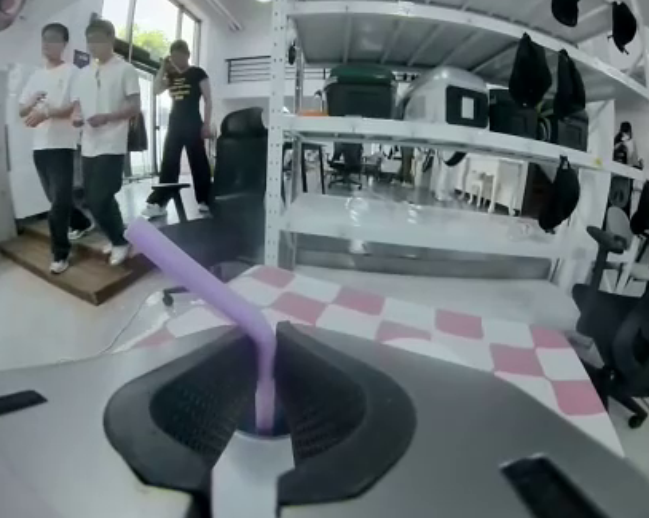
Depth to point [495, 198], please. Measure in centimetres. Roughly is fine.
308 cm.
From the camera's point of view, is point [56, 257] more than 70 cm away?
Yep.
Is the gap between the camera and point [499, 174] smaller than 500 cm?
Yep.
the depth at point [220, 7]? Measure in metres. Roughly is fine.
3.03 m.
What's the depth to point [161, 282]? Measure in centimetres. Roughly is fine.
147 cm.
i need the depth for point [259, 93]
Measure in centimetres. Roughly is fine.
463 cm.
